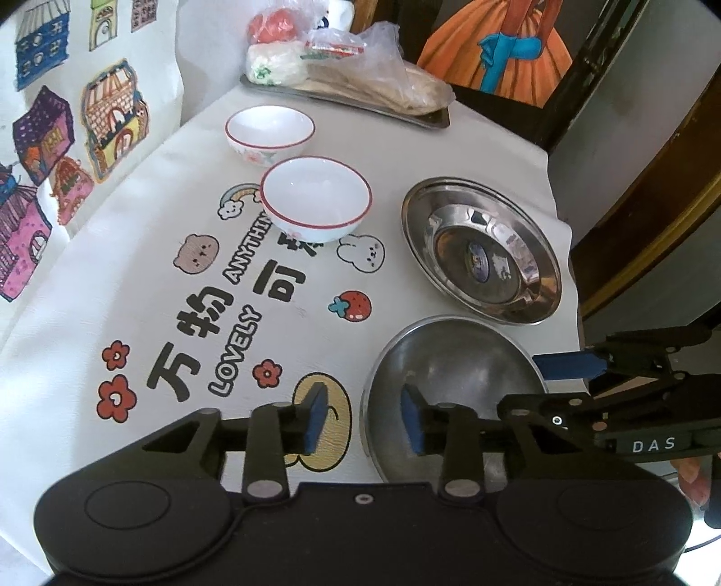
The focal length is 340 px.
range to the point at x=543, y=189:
0.431 m
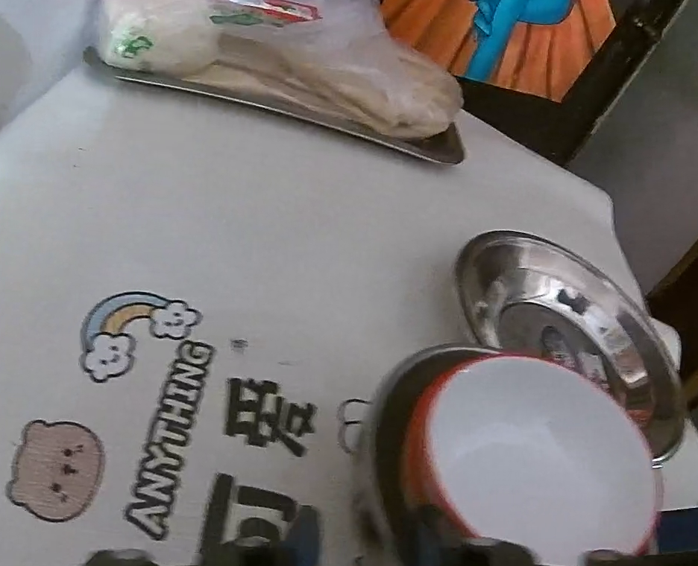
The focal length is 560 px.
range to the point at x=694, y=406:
0.896 m
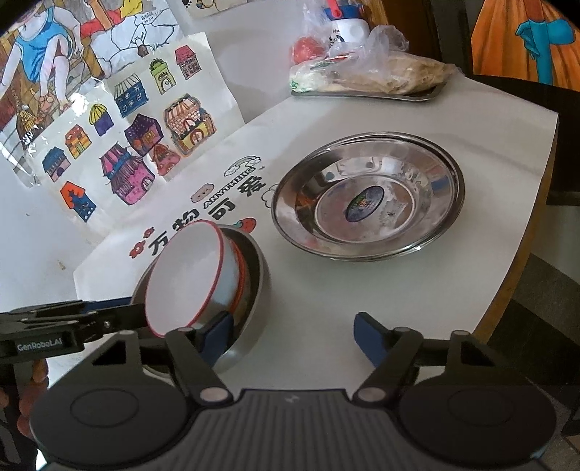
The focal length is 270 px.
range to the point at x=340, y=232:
0.224 m
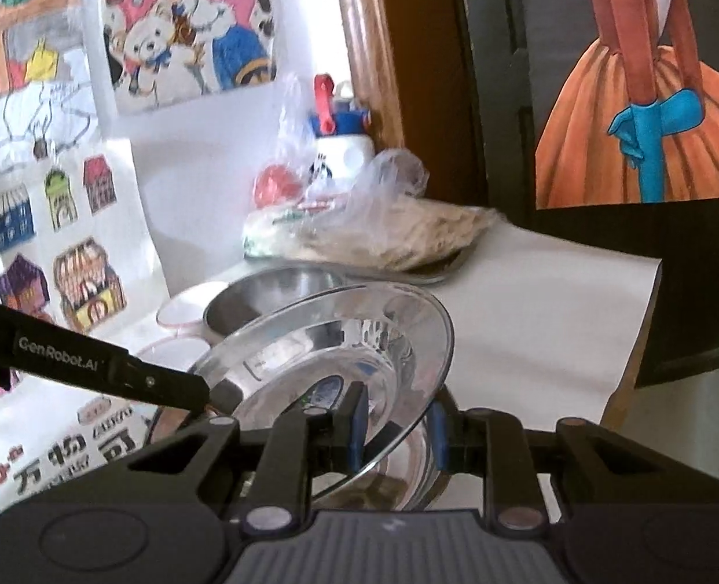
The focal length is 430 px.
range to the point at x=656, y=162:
0.722 m
